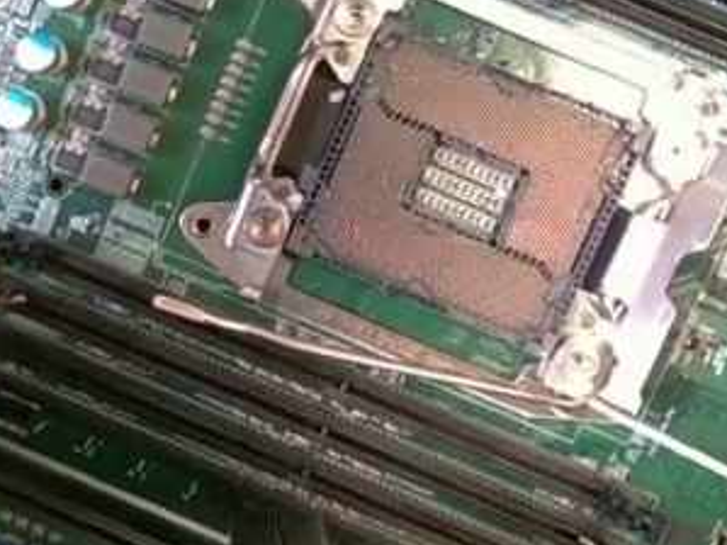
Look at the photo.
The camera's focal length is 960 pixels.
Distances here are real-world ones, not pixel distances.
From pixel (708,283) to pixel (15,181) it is 6 inches.
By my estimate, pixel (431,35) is 8 inches from the camera.
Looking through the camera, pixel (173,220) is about 8 inches away.
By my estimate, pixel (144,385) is 8 inches from the camera.
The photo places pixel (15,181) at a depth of 8 inches.
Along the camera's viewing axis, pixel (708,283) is 8 inches out.
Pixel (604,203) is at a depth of 8 inches.
